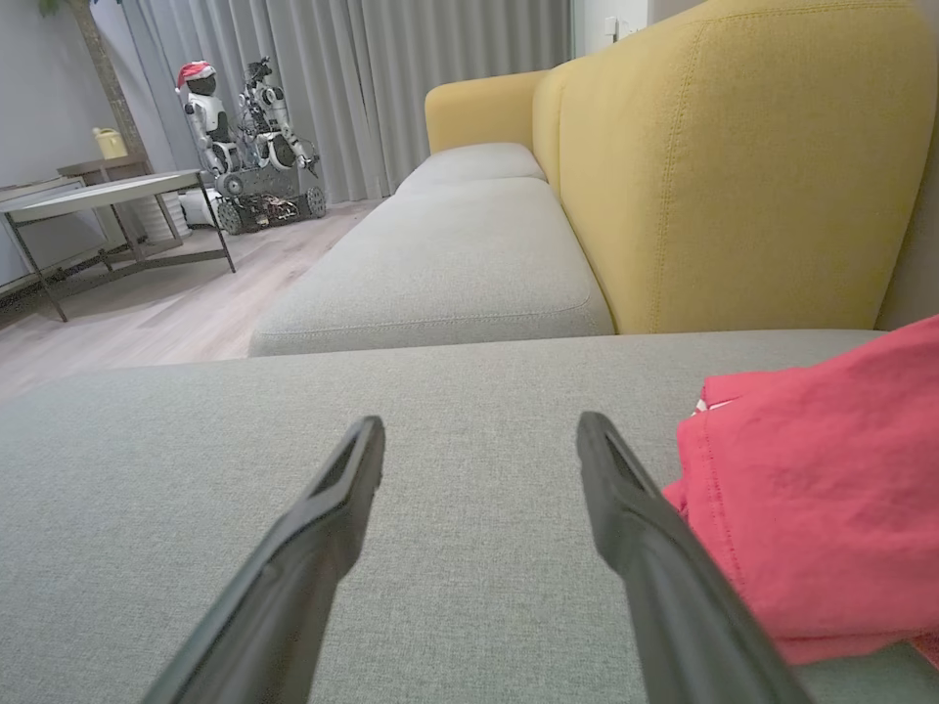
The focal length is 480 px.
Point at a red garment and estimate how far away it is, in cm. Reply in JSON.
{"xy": [884, 469], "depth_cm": 20.9}
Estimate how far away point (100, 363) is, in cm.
153.5
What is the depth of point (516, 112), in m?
2.573
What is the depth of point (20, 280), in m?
2.043
